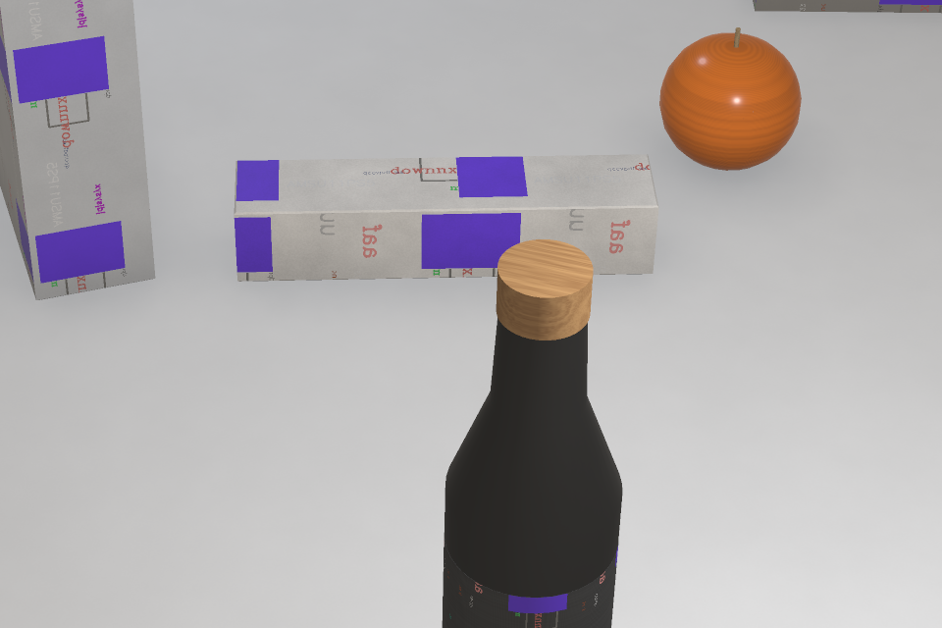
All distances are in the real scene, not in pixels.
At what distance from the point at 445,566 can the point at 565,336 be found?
4.51 inches

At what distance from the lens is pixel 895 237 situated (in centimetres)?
113.0

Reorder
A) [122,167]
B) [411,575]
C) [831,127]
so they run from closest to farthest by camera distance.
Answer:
[411,575] < [122,167] < [831,127]

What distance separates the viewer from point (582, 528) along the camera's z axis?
76.5 cm

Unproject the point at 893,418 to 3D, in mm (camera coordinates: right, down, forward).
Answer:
(186, 46, 1027)

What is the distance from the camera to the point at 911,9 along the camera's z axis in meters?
1.292

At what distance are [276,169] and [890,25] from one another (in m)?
0.385

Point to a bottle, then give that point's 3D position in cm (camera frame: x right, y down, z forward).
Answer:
(535, 463), at (2.1, 4.8, 75.3)

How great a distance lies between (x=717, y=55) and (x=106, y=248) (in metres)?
0.311

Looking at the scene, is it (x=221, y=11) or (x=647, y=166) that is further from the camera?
(x=221, y=11)

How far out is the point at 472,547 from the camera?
2.540 ft

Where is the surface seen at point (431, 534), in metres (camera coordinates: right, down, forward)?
(-0.016, 0.091, 0.964)

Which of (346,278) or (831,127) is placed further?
(831,127)

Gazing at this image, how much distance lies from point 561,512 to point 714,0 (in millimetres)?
600

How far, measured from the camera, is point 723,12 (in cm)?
129.0

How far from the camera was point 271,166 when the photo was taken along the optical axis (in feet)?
3.597

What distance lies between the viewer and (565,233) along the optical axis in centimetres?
108.5

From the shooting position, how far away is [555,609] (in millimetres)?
782
